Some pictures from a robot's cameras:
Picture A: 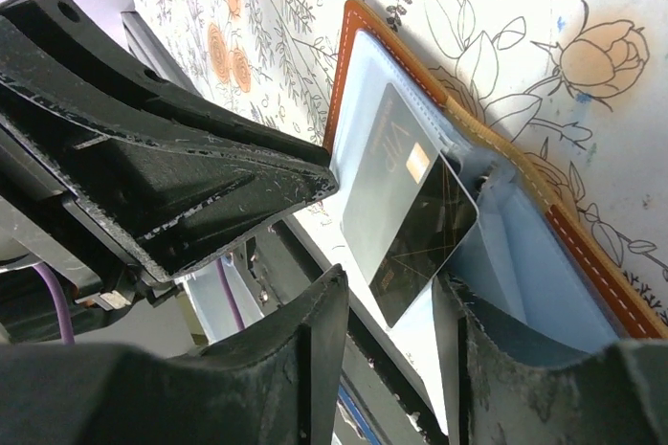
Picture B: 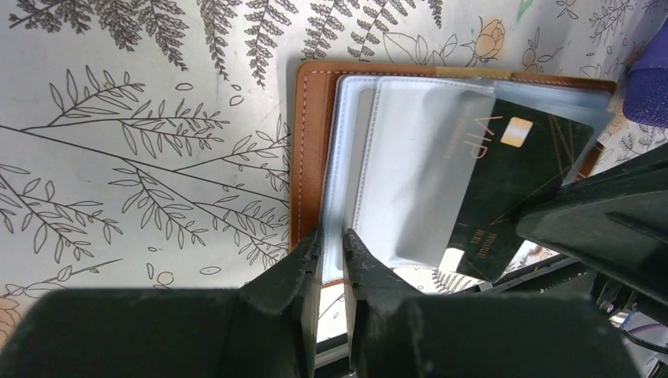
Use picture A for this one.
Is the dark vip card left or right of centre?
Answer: right
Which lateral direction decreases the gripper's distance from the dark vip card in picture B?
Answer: right
